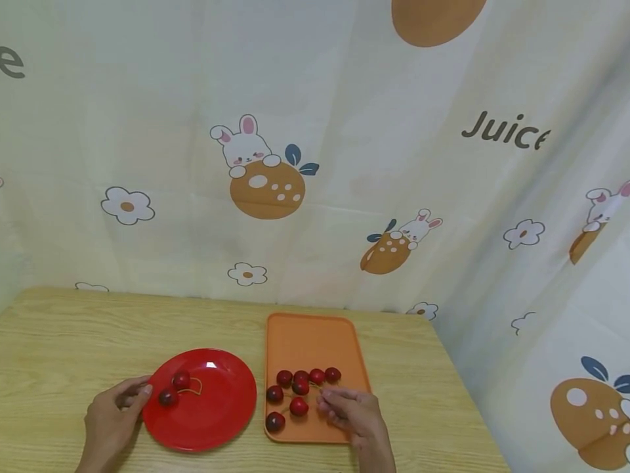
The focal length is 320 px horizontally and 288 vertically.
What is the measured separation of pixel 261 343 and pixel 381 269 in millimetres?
340

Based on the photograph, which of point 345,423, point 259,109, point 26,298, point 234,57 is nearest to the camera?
point 234,57

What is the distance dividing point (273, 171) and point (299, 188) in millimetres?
59

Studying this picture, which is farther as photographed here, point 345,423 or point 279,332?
point 279,332

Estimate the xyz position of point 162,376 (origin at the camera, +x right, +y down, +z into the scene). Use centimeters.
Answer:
(-27.2, 27.9, 55.8)

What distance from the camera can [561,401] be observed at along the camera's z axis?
1.846ft

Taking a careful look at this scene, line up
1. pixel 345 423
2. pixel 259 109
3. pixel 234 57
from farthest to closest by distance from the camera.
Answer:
pixel 345 423 → pixel 259 109 → pixel 234 57

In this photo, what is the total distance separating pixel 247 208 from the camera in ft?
1.93

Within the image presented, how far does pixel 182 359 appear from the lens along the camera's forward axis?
0.56 m

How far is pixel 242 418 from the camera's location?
571 mm

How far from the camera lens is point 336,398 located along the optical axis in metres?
0.57

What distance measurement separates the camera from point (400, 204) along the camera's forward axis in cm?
67.9

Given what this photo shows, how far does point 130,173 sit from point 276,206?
0.834 feet

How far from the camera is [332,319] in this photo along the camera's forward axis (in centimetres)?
81.9

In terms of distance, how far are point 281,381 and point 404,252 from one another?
41.0cm

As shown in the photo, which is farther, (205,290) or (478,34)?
(205,290)

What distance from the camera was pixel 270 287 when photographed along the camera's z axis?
76.9 cm

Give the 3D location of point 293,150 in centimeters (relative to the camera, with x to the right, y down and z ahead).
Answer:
(-3.6, -15.6, 52.5)

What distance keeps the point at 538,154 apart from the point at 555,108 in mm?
92

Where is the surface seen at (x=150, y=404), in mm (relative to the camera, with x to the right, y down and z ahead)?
(-283, 320, 535)

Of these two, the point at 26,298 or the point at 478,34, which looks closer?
the point at 478,34

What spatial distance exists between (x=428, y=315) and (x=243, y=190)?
0.68 m

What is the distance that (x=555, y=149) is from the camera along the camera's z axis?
648 mm
